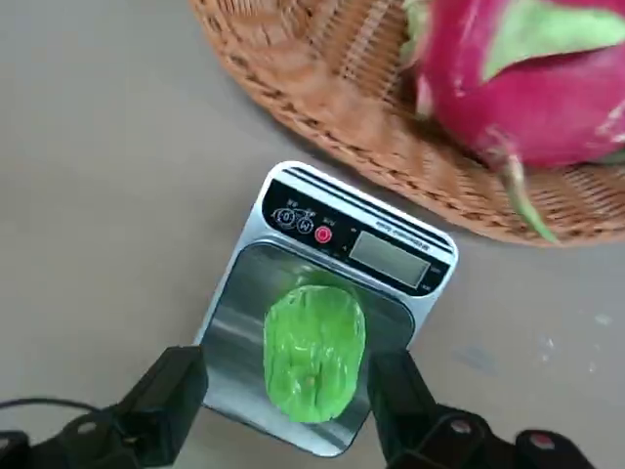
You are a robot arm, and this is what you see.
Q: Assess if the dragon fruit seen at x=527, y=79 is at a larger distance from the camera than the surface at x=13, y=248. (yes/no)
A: No
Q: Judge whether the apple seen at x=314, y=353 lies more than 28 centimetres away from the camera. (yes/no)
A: No
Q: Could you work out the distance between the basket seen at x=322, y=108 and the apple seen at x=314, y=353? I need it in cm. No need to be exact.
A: ~13 centimetres
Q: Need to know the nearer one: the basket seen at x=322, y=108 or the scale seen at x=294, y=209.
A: Going with the basket.
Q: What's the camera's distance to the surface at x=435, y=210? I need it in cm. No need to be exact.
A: The depth is 22 centimetres.
